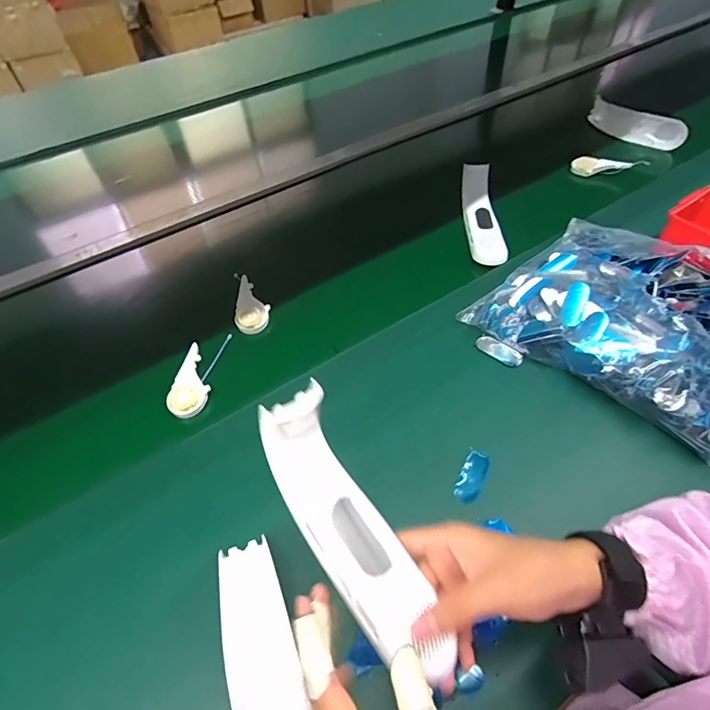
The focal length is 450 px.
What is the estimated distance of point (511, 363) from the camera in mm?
538

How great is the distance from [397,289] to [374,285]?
4.0cm

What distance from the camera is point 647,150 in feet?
2.772

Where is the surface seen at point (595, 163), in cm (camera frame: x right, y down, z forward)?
(42.7, -34.1, 78.9)

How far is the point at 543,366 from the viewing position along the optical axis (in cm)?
53.3

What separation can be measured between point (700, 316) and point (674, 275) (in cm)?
9.1

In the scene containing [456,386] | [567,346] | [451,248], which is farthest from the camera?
[451,248]

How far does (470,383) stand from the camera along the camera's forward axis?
0.560 meters

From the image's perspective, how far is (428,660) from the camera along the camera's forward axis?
0.914ft

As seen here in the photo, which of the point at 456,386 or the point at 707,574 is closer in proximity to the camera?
the point at 707,574

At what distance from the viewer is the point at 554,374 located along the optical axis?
527 millimetres

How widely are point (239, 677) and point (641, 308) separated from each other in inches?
20.80

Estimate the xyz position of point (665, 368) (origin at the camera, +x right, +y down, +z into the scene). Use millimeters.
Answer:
(317, 14, 454)

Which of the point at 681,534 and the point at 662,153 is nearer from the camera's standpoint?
the point at 681,534

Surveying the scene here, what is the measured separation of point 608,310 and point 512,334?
0.109 m

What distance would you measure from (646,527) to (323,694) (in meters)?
0.258

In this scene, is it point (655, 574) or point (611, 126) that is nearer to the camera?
point (655, 574)

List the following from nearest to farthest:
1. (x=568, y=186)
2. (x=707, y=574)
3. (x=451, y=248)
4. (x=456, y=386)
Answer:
(x=707, y=574) < (x=456, y=386) < (x=451, y=248) < (x=568, y=186)

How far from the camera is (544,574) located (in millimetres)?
294

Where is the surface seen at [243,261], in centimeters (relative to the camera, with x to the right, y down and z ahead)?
(-30.2, -25.4, 121.4)

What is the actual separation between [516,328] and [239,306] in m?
0.367

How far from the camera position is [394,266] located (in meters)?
0.724

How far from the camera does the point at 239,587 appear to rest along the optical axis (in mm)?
366
